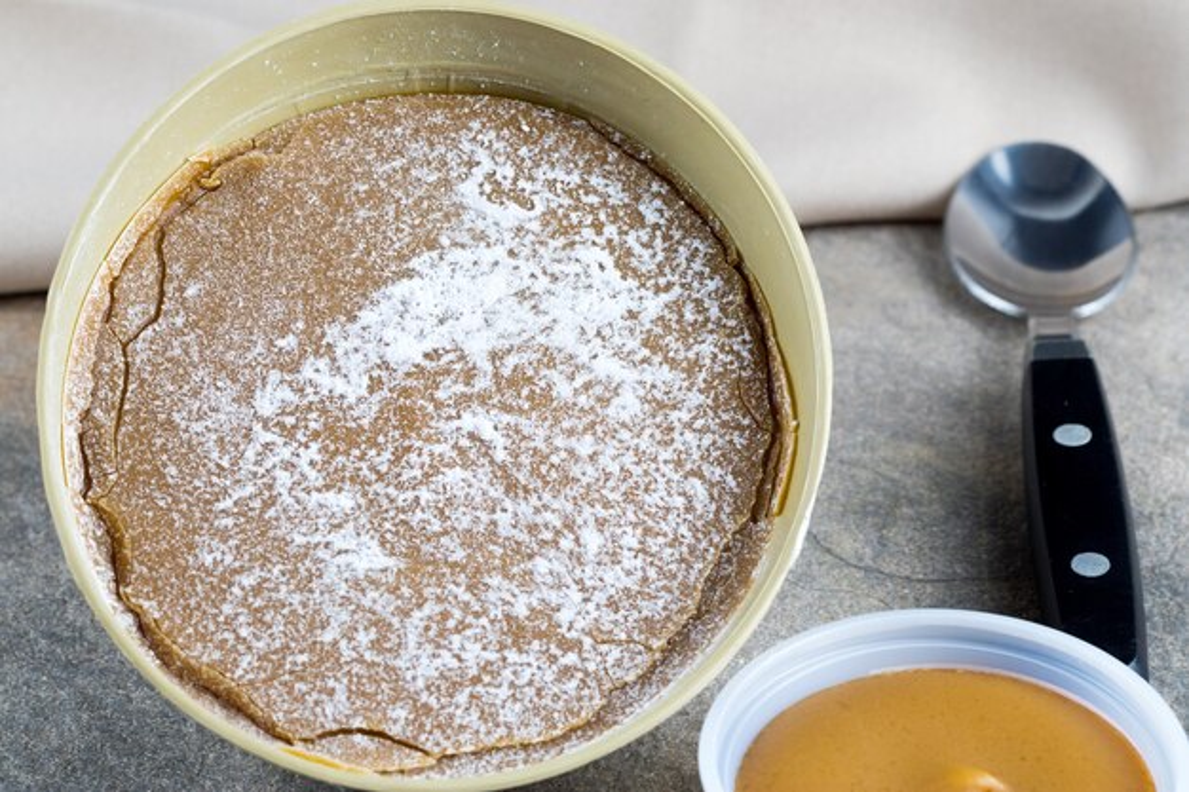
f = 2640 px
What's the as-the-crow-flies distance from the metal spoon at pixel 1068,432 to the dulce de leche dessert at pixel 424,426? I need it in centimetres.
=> Somewhere around 12.6 cm.
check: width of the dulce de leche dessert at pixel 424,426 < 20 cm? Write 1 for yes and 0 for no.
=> 1
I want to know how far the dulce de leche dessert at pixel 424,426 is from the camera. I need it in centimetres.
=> Looks like 45.2 cm.
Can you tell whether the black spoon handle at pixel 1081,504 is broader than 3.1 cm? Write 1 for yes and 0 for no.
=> 0
